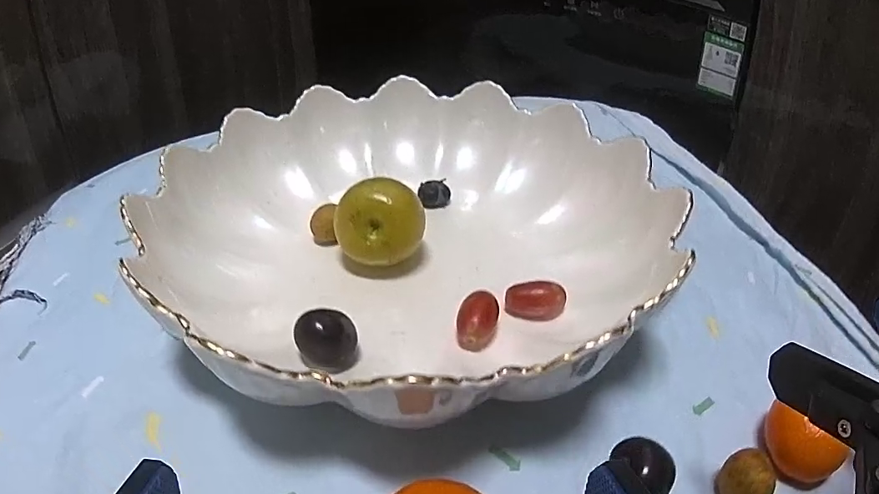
Which side edge of the frame is the white scalloped bowl at [664, 219] farthest from: left or right?
Left.
Does the dishwasher at [534, 12] miss out on being the less distant of it and the green fruit at [379, 221] from the lens?
Yes.
If you reflected this image in a mirror held along its bottom edge, would the reflection show the dishwasher at [534, 12] to the left or right of the small brown fruit at [322, 224]?
Right.
If you stuck a marker halfway between the dishwasher at [534, 12] and the green fruit at [379, 221], which side of the marker would the green fruit at [379, 221] be on, right or left?
Left.
Scanning this photo from bottom to top, which do you reach first, the small brown fruit at [322, 224] or the dishwasher at [534, 12]?
The small brown fruit.
